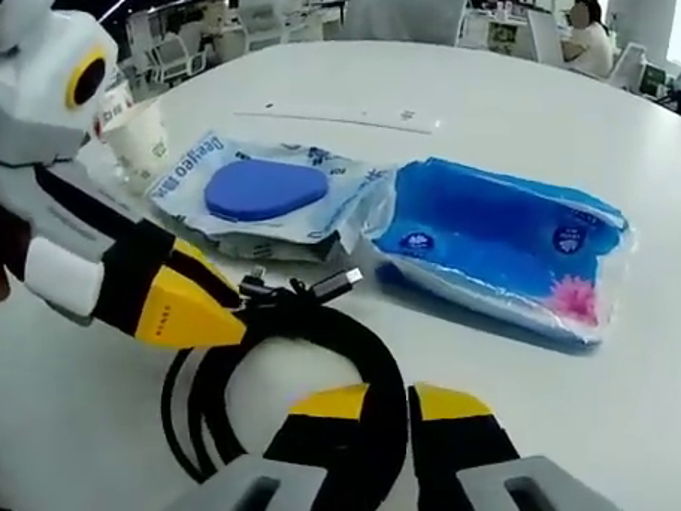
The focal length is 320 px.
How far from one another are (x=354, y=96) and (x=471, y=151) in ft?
0.707

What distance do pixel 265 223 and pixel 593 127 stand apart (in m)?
0.373

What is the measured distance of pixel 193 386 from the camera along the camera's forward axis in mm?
149

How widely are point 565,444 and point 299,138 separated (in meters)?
0.356

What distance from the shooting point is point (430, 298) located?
171 millimetres

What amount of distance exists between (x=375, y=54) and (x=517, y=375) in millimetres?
671

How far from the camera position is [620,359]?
0.114 meters

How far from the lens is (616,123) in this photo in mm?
267

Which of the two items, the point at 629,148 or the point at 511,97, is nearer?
the point at 629,148

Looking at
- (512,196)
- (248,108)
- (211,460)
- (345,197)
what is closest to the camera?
(211,460)

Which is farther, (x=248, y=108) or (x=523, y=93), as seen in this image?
(x=248, y=108)

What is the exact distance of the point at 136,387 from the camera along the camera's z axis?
0.166m

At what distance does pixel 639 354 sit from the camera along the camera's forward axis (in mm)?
110

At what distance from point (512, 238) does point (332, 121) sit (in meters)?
0.264

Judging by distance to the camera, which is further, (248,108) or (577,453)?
(248,108)

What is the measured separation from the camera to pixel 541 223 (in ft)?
0.516

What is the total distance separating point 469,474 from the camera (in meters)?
0.055

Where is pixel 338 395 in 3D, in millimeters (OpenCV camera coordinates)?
(-2, 46, 99)

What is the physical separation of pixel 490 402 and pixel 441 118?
0.958 ft

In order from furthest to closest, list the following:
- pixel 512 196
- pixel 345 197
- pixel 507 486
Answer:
pixel 345 197 → pixel 512 196 → pixel 507 486

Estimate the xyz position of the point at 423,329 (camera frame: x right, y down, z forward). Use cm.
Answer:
(4.3, 3.9, 16.0)

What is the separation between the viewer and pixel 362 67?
508mm

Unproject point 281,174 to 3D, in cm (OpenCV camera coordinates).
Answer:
(-4.9, -6.6, 25.0)
